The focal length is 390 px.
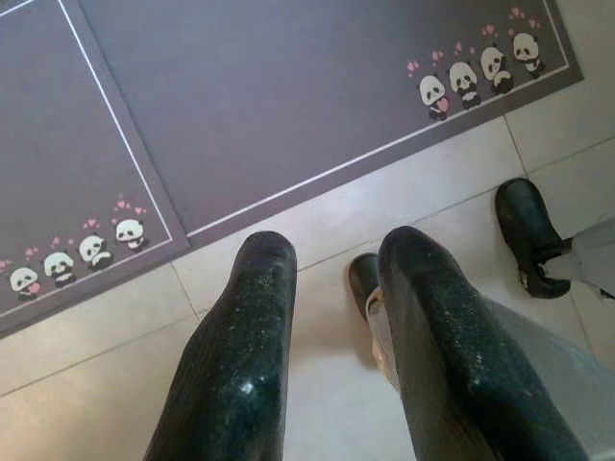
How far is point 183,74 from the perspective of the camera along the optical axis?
0.583 m

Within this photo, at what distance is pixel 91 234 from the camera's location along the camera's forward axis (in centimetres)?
60.6

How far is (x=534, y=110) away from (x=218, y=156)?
0.494 meters

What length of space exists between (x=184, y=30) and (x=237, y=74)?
10.2 centimetres

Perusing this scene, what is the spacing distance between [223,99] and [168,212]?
193 millimetres

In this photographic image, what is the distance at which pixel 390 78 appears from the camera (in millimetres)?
591

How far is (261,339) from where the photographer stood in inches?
2.54

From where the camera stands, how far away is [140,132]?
0.591 metres

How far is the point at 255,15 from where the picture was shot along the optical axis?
57.7 cm

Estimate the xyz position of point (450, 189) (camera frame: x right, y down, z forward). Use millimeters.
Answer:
(219, -62, 616)

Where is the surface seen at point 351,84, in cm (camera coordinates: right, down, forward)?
(6.0, -21.9, 59.1)

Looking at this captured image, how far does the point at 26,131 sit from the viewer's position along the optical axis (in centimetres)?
58.8

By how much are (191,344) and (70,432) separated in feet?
2.522

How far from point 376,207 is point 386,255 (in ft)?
1.728

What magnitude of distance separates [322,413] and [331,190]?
0.368 meters

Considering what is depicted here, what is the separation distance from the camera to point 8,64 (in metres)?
0.578

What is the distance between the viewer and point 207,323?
0.224 feet

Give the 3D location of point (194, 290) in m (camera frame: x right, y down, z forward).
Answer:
(-0.188, 0.099, 0.624)
